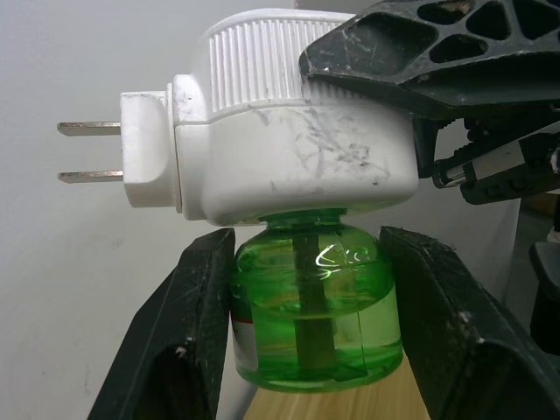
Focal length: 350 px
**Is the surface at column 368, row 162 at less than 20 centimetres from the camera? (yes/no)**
yes

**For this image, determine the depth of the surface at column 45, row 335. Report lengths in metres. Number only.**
0.245

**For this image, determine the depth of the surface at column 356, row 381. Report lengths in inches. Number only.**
3.0

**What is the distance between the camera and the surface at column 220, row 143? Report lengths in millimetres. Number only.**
75

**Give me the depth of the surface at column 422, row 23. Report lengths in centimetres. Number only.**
7.3

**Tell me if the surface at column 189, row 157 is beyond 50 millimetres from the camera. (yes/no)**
yes

